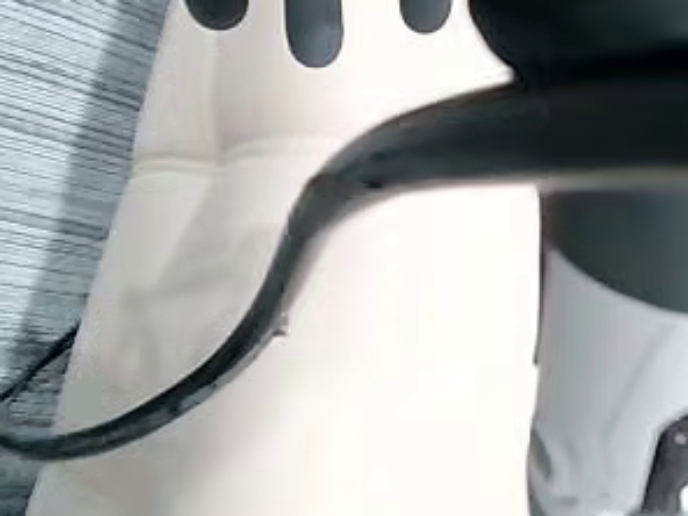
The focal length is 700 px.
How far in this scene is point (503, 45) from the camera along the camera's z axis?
0.219 ft

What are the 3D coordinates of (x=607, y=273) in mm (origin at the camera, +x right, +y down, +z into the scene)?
(27, 1, 69)

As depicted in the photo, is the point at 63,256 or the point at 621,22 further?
the point at 63,256

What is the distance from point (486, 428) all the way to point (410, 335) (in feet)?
0.15

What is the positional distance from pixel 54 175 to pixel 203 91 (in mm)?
224

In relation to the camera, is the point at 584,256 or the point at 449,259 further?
the point at 449,259

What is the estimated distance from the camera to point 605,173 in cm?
6.2

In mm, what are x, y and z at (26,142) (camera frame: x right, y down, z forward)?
(-244, -91, 568)

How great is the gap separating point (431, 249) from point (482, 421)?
0.220 ft

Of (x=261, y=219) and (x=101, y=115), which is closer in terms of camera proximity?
(x=261, y=219)

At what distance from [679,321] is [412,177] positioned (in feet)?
0.14

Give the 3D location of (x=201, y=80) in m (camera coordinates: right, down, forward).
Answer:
(-0.085, -0.107, 0.421)

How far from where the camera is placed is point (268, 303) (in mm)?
186

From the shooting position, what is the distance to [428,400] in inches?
10.46

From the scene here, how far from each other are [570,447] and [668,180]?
0.04 m

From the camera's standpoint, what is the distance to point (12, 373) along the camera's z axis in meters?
0.58

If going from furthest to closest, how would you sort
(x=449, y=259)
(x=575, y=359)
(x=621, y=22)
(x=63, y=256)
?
1. (x=63, y=256)
2. (x=449, y=259)
3. (x=575, y=359)
4. (x=621, y=22)

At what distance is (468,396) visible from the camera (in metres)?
0.27

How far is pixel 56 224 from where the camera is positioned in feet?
1.91

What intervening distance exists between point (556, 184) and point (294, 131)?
26.1 cm

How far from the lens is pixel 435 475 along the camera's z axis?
26.4cm

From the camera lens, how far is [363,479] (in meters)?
0.26

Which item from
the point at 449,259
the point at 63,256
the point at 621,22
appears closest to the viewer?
the point at 621,22
